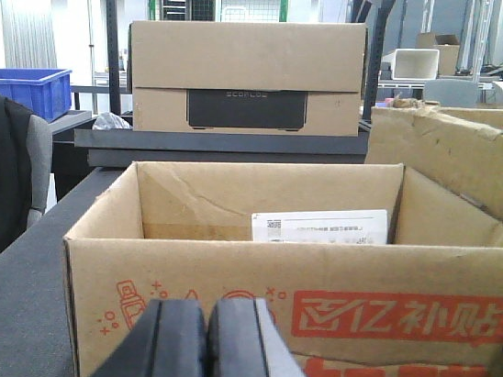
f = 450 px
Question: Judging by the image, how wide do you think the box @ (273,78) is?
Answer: 217 mm

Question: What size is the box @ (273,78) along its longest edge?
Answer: 475 mm

